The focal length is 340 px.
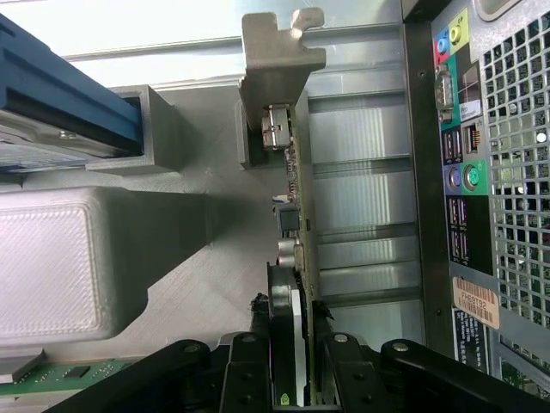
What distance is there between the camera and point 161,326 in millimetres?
202

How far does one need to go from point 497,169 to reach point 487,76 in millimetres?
40

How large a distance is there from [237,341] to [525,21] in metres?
0.149

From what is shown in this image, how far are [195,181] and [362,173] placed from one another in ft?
0.326

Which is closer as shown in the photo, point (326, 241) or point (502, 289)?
point (502, 289)

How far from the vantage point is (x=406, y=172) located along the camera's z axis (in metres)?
0.203

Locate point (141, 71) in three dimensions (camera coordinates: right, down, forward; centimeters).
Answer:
(-8.0, -8.3, 20.2)

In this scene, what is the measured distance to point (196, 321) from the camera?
7.97 inches

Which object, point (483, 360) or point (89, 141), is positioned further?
point (483, 360)

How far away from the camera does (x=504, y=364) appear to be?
7.15 inches

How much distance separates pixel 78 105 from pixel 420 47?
0.170 metres

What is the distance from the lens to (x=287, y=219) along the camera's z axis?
13.9cm

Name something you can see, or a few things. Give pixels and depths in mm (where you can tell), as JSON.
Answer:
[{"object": "memory stick", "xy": [70, 375], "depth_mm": 190}, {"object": "hard drive", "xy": [60, 95], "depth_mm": 102}, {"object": "graphics card", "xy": [302, 198]}, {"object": "case", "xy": [516, 172], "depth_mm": 131}]

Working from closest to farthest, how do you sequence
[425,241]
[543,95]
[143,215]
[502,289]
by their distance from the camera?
[143,215] < [543,95] < [502,289] < [425,241]

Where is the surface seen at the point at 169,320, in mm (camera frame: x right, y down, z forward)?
(-63, 66, 202)

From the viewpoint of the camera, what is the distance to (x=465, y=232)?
0.559 feet

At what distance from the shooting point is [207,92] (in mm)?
196

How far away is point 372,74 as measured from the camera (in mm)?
201
